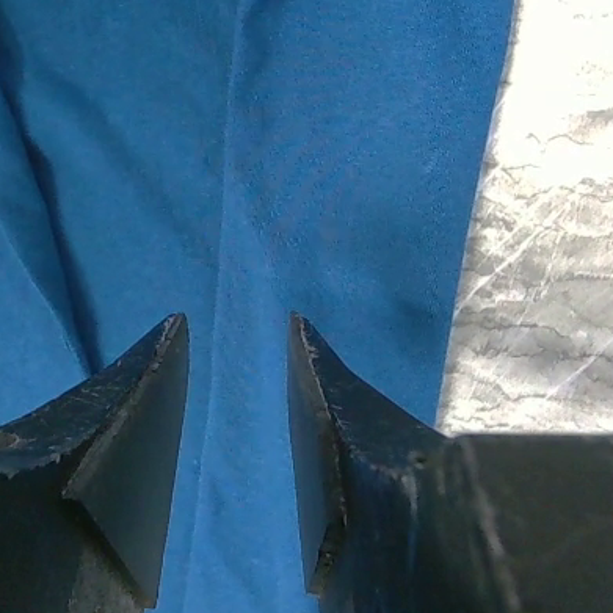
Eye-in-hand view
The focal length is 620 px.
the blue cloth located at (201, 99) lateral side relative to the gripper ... left
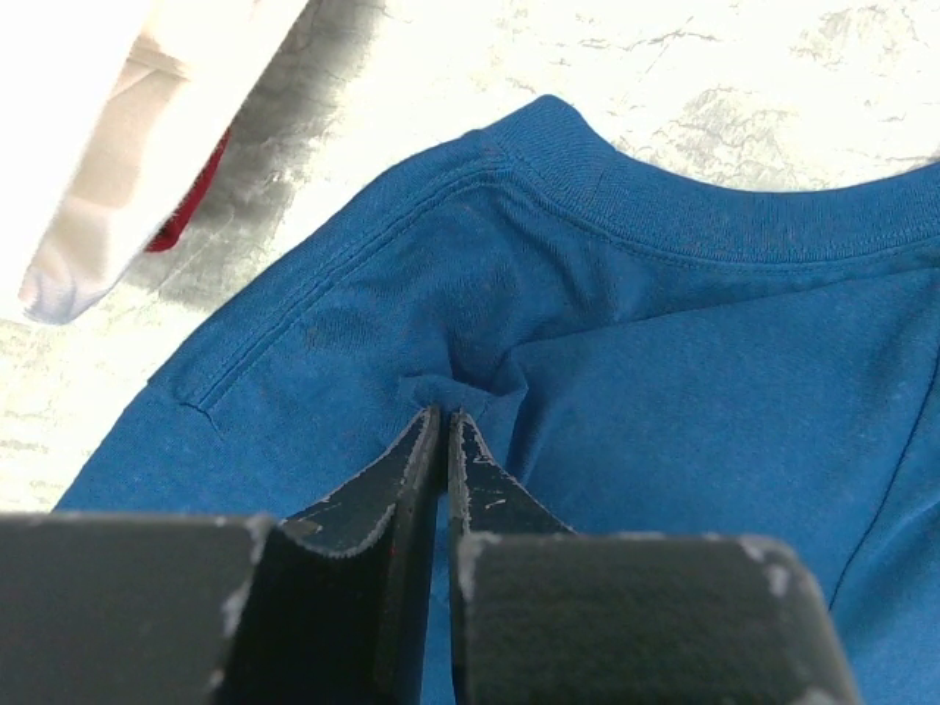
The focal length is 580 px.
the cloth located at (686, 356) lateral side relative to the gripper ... right
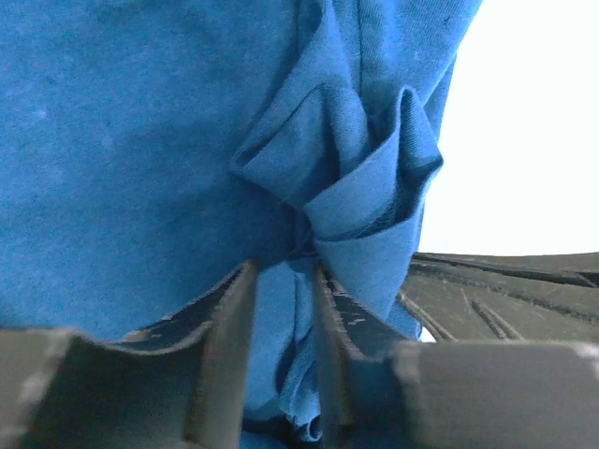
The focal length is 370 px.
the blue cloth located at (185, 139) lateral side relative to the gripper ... left
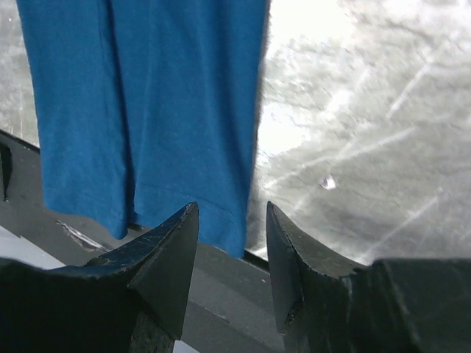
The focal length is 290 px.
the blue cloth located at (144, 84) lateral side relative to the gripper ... left
